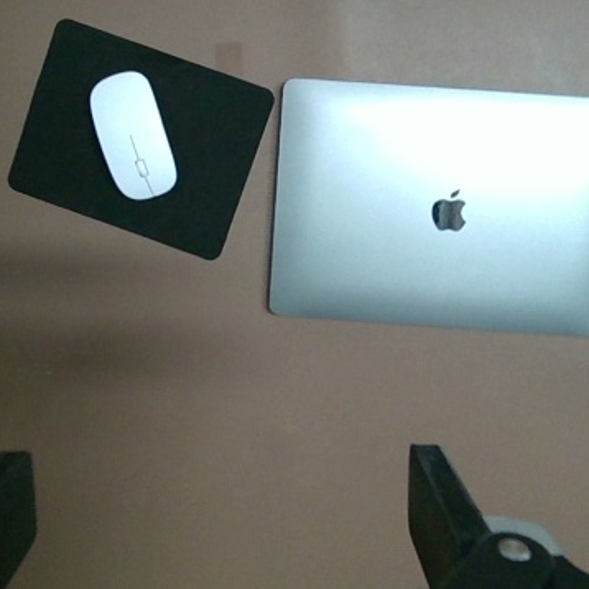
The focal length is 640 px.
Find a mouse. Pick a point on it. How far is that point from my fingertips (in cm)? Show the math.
Where the fingertips would meet: at (225, 461), depth ≈ 16.4 cm
Mouse: at (125, 115), depth ≈ 54.9 cm
Ahead = object depth - fingertip depth = 54.9 - 16.4 = 38.5 cm
Right of the fingertips ≈ -10.9 cm
Down from the fingertips ≈ -15.3 cm
Total distance = sqrt(ahead^2 + right^2 + down^2) = sqrt(38.5^2 + (-10.9)^2 + (-15.3)^2) = 42.8 cm
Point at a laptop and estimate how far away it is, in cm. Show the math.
Location: (436, 206)
Edge pixels: (441, 326), (457, 90)
Size in pixels = sqrt((457 - 441)^2 + (326 - 90)^2) = 237 px
Actual size ≈ 20.9 cm
Distance = focal length * actual size / size in pixels = 640 * 20.9 / 237 = 56.4 cm
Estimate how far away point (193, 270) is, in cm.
58.0
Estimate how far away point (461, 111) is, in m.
0.553
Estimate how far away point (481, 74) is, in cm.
55.5
